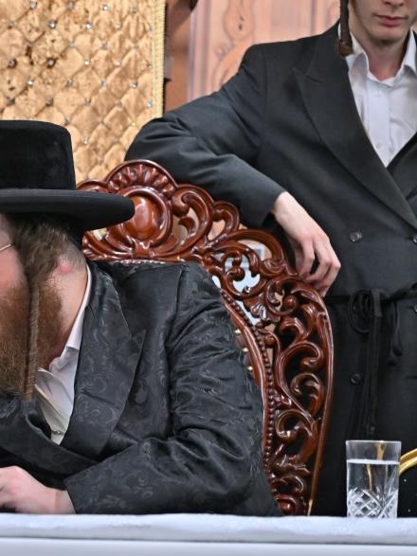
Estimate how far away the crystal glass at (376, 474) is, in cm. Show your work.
Edges: (373, 440), (373, 518)
Real size: about 10.7 cm
Size in pixels = 518 - 440 = 78 px
Focal length: about 3220 px
Depth = focal length * real size / size in pixels = 3220 * 10.7 / 78 = 441.7 cm
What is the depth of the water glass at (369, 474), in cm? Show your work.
Edges: (373, 440), (373, 518)
Real size: about 10.7 cm
Size in pixels = 518 - 440 = 78 px
Depth = focal length * real size / size in pixels = 3220 * 10.7 / 78 = 441.7 cm
